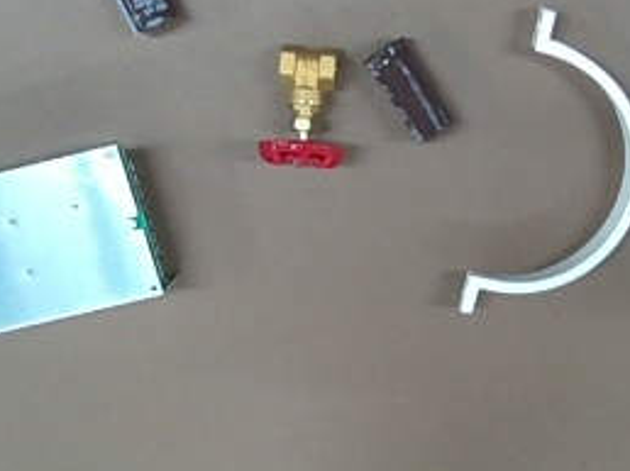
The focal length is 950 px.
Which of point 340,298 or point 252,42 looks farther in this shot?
point 340,298

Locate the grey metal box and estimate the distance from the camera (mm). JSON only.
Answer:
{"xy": [42, 237], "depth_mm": 604}

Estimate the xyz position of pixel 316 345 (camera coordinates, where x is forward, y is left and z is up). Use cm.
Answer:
(64.6, -0.2, -7.4)

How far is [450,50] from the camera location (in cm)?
58.5

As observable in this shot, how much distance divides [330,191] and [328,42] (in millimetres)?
96

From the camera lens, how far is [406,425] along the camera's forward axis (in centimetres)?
65.6

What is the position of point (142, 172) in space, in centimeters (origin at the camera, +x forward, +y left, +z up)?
(62.6, 11.0, 4.2)

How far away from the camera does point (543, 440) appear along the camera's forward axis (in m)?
0.65

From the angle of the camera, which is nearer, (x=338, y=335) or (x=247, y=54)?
(x=247, y=54)

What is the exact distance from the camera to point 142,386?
26.23 inches

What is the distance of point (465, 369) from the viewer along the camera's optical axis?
64.1 cm

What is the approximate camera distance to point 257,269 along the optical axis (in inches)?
25.04

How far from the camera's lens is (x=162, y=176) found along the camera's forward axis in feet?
2.05

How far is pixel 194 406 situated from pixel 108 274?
0.12m

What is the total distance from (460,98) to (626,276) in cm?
16.3

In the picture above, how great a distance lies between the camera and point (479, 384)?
642 mm

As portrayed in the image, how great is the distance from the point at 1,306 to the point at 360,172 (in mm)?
241

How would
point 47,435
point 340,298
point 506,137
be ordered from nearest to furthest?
point 506,137 < point 340,298 < point 47,435
